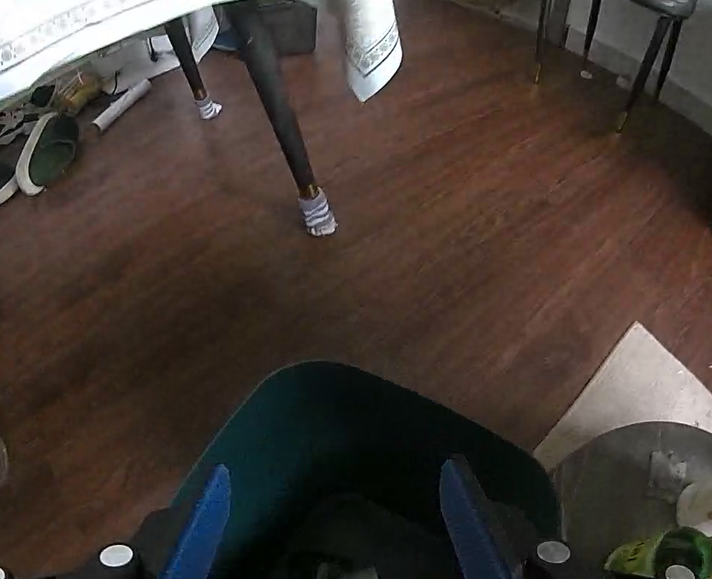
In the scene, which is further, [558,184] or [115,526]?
[558,184]

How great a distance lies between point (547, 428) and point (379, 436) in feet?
1.052

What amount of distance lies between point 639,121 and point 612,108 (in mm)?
92

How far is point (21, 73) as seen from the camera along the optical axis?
0.277m

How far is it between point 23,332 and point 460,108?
1.090m

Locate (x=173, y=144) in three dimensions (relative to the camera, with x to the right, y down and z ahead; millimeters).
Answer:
(-424, -355, 989)

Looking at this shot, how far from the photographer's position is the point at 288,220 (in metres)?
0.808

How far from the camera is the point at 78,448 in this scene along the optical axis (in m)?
0.539

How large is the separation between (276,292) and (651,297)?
66.2 cm

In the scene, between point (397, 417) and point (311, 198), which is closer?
point (397, 417)

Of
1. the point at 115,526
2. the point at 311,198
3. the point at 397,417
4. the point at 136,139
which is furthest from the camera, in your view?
the point at 136,139

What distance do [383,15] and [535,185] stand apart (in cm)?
56.0

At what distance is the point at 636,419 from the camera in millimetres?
563

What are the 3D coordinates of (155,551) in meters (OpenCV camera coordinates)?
(-0.039, 0.050, 0.072)

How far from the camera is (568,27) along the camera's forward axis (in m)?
1.404

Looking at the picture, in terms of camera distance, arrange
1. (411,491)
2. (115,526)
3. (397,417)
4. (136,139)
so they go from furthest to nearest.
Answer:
(136,139) > (115,526) > (411,491) > (397,417)

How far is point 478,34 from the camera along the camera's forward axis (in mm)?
1463

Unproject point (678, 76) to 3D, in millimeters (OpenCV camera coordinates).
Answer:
(1101, -769, 1146)

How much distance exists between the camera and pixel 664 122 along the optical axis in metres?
1.150

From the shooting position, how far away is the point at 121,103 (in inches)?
43.26

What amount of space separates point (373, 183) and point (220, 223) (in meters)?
0.299

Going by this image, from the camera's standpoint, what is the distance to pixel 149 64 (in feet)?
4.108
